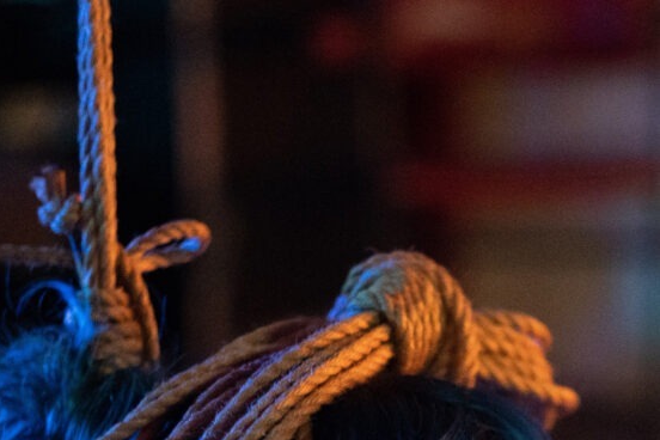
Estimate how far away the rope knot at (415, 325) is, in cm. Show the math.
Opposite edges: (351, 271), (478, 366)
Physical size ≈ 5.9 cm
Apparent size = √((478 - 351)² + (366 - 271)²) = 159 px
Focal length ≈ 2880 px
Depth = focal length · physical size / apparent size = 2880 · 5.9 / 159 = 106.9 cm
